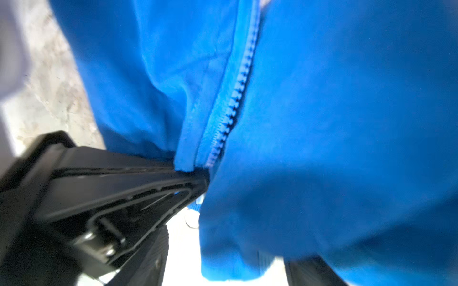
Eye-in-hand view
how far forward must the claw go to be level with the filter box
I can't see the filter box here.
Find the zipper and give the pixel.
235,99
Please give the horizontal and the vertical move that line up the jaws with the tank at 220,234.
No tank in view, so I can't say.
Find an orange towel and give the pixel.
I don't see an orange towel.
